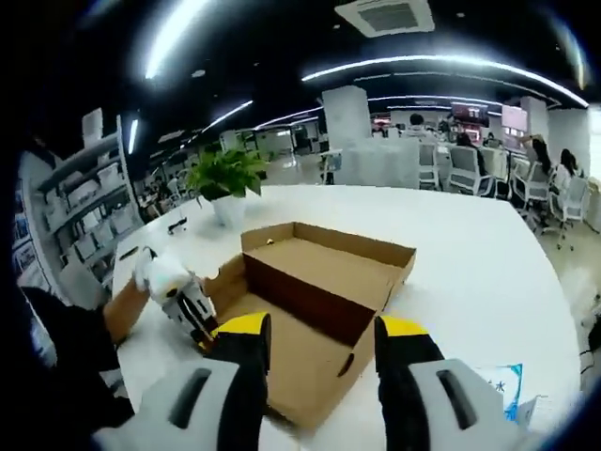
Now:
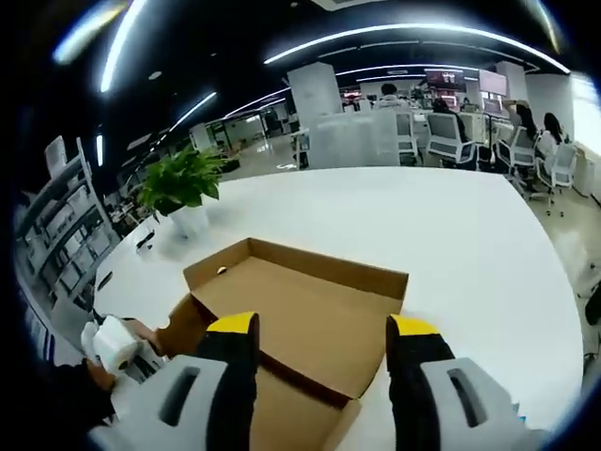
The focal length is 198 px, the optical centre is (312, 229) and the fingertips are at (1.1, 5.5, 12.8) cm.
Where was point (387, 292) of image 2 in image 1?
[395, 262]
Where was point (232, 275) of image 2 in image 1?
[278, 246]
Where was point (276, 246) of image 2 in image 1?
[317, 228]
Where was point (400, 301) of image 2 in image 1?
[405, 271]
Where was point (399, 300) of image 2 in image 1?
[404, 269]
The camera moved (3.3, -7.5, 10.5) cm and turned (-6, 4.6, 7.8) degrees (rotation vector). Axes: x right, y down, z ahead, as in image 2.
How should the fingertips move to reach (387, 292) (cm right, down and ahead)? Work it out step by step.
Same point in image 1: (395, 262)
Lens distortion: small
With the camera's turn undone = (395, 262) rotated by (6, -4.6, -7.8) degrees = (378, 230)
Parallax in y = 230 - 292 = -62 px
Pixels from centre = 230 - 229 = 1 px
Depth = (focal length * move down - pixels from centre * move ahead) / parallax = (198 * (-7.5) - 1 * 10.5) / (-62) = (-1485 - 10.5) / (-62) = -1495.5 / (-62) = 24.1 cm
Right of the camera ~ 9.8 cm
Down from the camera ~ 8.3 cm
From the fingertips = (right, down, depth) - fingertips = (9.8, 8.3, 24.1) - (1.1, 5.5, 12.8) = (8.7, 2.8, 11.3) cm
Would closing now pinch that exact spot? no
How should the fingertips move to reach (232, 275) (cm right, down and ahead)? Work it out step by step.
Same point in image 1: (278, 246)
Lens distortion: too large to triangulate
Depth ~ 31.6 cm
Right of the camera ~ -13.9 cm
Down from the camera ~ 7.9 cm
From the fingertips = (right, down, depth) - fingertips = (-13.9, 7.9, 31.6) - (1.1, 5.5, 12.8) = (-15.0, 2.4, 18.8) cm
Would closing now pinch that exact spot? no
